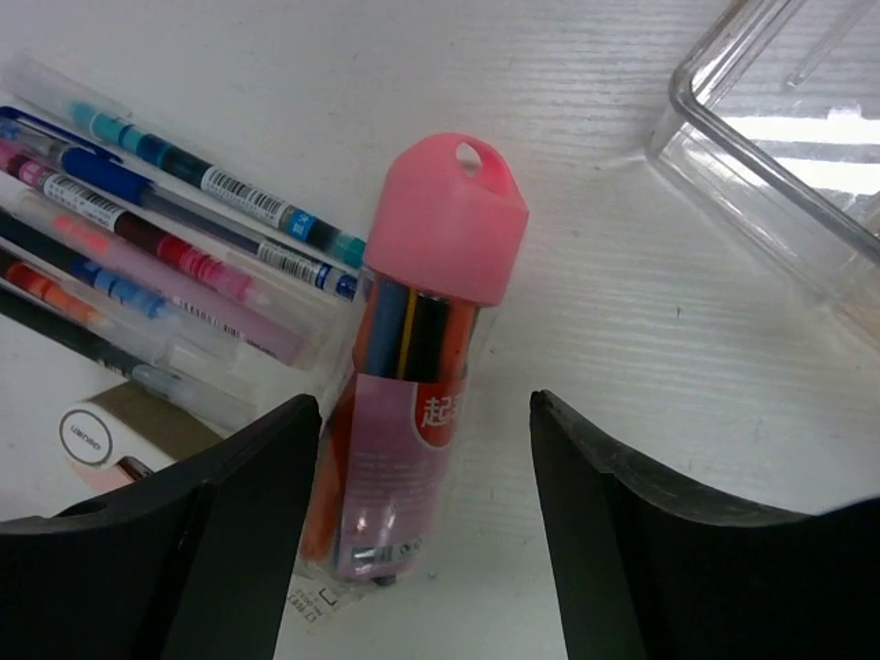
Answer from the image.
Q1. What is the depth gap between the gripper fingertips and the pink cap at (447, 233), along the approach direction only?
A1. 27mm along the approach axis.

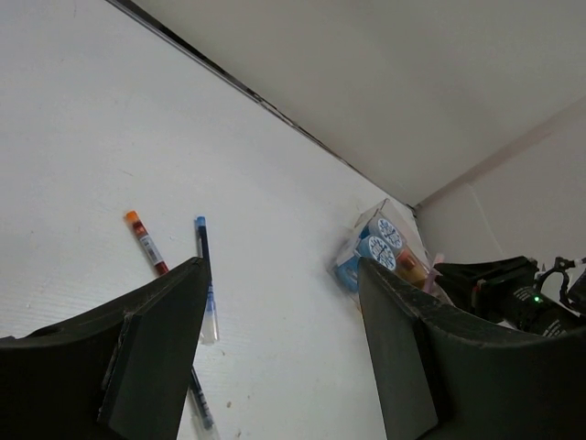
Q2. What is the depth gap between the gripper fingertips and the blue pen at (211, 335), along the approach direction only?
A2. 55mm along the approach axis.

